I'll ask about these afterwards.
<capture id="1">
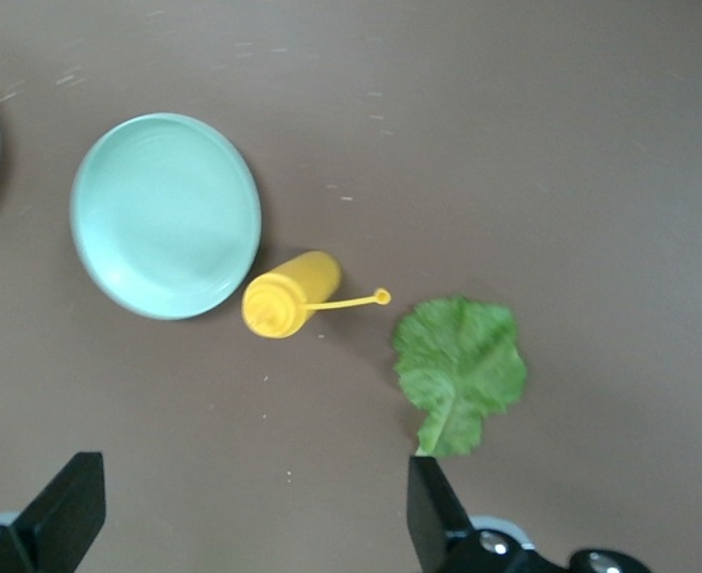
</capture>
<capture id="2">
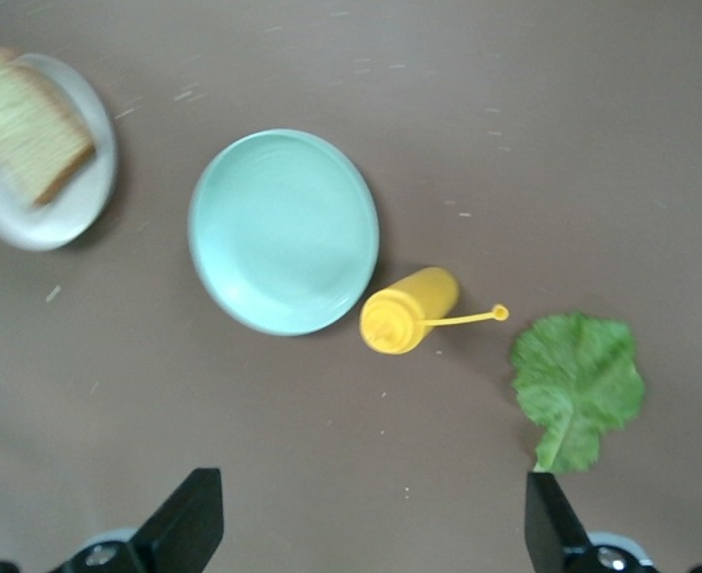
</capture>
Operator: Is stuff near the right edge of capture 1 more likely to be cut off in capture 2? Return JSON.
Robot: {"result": "yes"}
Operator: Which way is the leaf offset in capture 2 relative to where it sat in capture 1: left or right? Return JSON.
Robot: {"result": "right"}
